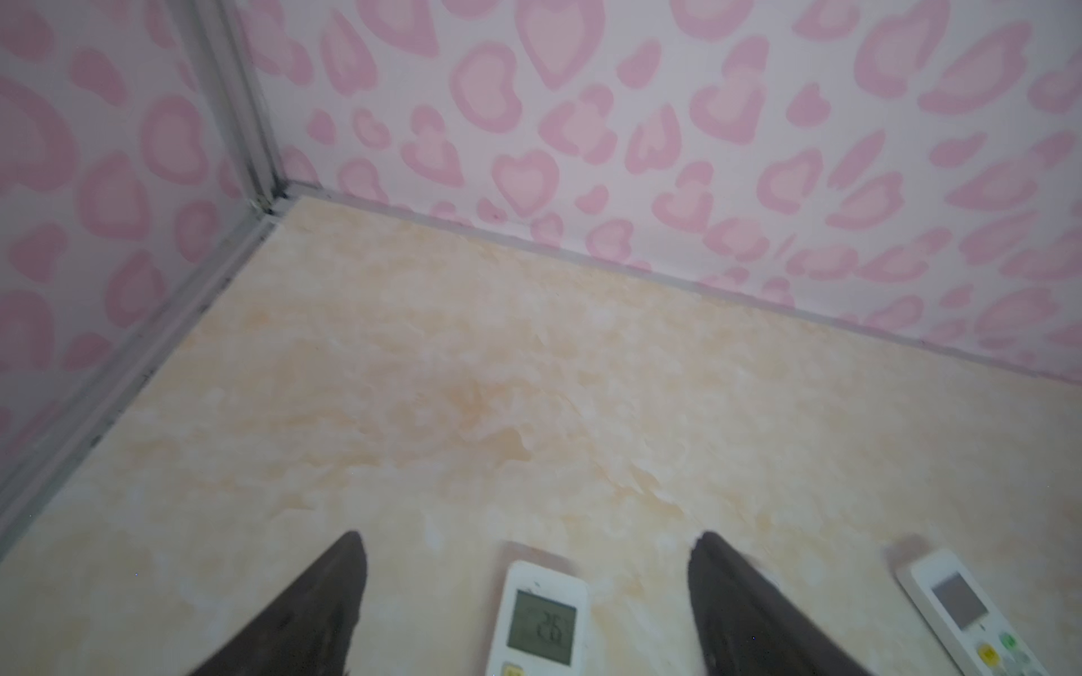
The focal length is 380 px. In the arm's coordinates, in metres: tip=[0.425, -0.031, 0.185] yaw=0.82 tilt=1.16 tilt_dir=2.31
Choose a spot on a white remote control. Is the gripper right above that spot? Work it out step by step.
White remote control: pixel (542, 621)
Going straight down, the gripper lands at: (465, 623)
Gap right in the picture ≈ 0.045 m
Gap up in the picture ≈ 0.001 m
Picture right, in the arm's axes = (cos(yaw), sin(yaw)) = (cos(0.82), sin(0.82)) = (0.682, 0.731)
Picture up, in the arm's axes = (-sin(yaw), cos(yaw)) = (-0.731, 0.682)
Move = gap right × picture right + gap up × picture up = 0.045 × (0.682, 0.731) + 0.001 × (-0.731, 0.682) = (0.030, 0.034) m
Goal = tip + move = (0.425, -0.031) + (0.030, 0.034) = (0.455, 0.003) m
Distance to move = √(0.030² + 0.034²) = 0.045 m
Lined up (within 0.02 m)? 0.045 ≥ 0.02, so no
